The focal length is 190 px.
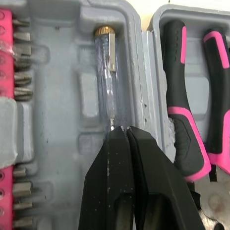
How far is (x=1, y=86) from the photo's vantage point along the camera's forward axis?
89 millimetres

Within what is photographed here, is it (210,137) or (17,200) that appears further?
(210,137)

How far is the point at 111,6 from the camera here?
10.8cm

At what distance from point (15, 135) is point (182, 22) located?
118mm

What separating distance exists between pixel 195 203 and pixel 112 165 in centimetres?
7.6

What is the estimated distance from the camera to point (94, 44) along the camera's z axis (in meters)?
0.115

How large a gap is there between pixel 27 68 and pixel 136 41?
2.40 inches

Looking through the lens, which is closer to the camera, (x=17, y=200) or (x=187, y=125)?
(x=17, y=200)

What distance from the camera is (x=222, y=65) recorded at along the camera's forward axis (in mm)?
128

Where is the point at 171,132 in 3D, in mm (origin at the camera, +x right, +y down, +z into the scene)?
(32, 10, 110)

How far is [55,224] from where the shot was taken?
0.093 m

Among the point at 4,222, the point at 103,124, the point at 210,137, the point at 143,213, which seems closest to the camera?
the point at 143,213

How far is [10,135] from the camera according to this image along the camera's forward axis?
0.278 ft

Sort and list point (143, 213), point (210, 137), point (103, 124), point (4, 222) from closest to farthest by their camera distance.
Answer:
point (143, 213) < point (4, 222) < point (103, 124) < point (210, 137)

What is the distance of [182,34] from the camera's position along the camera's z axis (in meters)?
0.121

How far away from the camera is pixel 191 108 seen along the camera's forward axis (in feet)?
0.421

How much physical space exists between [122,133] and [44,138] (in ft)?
0.133

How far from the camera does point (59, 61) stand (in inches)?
4.22

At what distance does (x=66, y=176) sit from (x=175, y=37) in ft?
0.341

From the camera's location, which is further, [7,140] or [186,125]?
[186,125]

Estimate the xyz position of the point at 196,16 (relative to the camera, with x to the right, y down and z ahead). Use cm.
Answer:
(5.3, -6.4, 12.6)

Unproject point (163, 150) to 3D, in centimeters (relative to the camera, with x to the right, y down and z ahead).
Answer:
(2.6, 2.0, 10.5)

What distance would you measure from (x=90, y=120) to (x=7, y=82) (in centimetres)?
4.4
